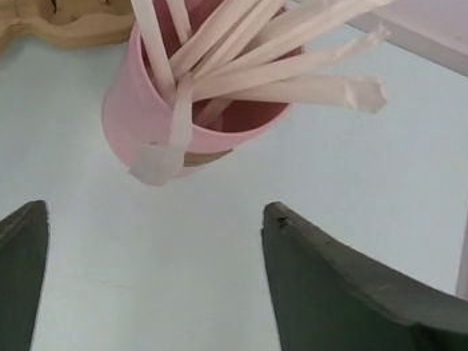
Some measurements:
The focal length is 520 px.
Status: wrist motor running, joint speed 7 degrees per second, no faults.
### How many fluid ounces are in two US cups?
Two US cups hold 16 US fluid ounces.

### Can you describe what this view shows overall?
A pink cup holding many pale, wrapped straw-like sticks is on a pale, plain surface. Part of a tan, wood-like object shows at the top left. Two dark gripper fingers reach in from the lower edges.

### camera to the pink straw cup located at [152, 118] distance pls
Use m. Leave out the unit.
0.318

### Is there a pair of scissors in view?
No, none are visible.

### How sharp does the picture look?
Somewhat soft, with little fine detail.

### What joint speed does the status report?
The reported joint speed is 7 degrees per second.

